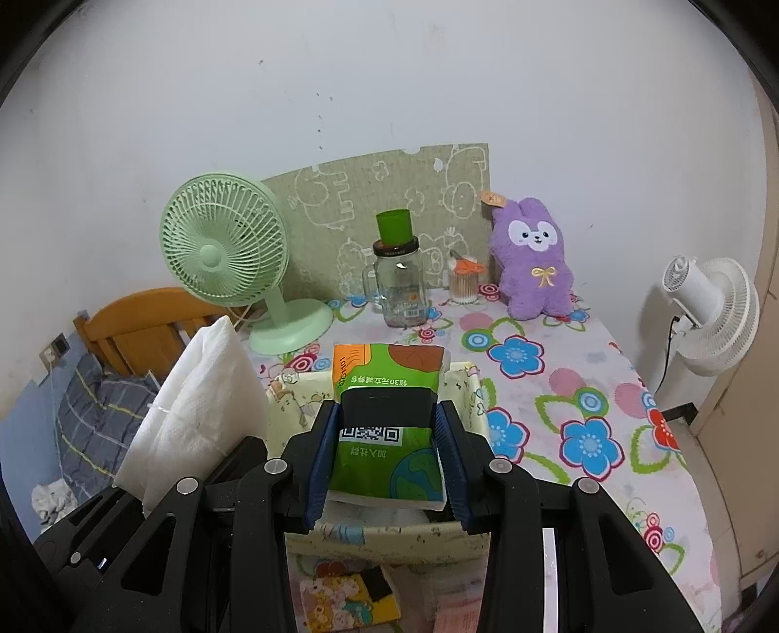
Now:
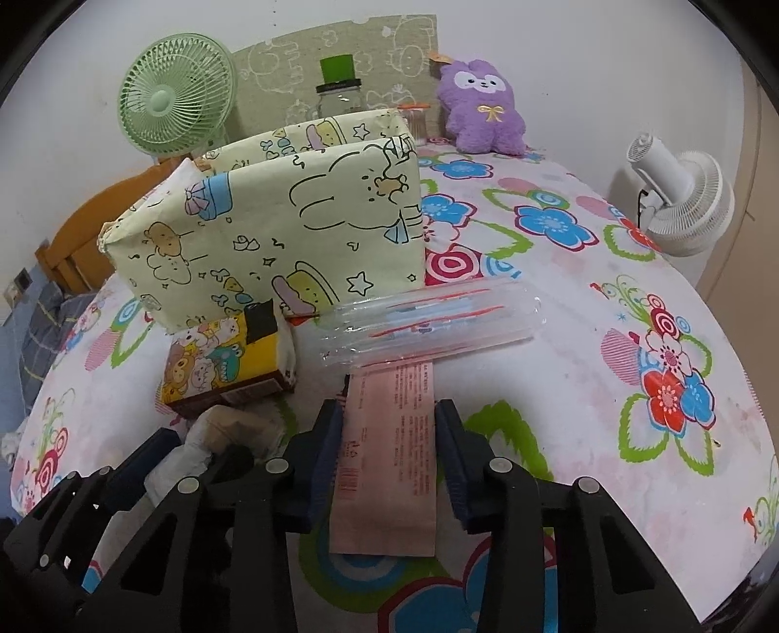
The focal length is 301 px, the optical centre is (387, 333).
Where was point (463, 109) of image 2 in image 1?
[517, 272]
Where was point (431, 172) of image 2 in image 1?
[489, 363]
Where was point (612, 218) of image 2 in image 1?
[642, 416]
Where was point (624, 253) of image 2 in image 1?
[643, 467]
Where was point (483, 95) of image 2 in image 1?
[537, 254]
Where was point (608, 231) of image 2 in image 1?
[636, 439]
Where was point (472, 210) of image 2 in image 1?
[526, 435]
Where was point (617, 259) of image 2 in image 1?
[634, 478]
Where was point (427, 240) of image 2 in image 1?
hidden
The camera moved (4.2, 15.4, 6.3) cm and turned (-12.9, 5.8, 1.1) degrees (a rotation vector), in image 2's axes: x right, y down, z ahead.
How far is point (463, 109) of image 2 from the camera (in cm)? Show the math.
In image 1: (517, 272)
Lens distortion: too large to triangulate
Depth ≈ 36.6 cm
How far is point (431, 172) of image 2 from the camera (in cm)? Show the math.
In image 1: (489, 363)
Lens distortion: too large to triangulate
Depth ≈ 33.9 cm
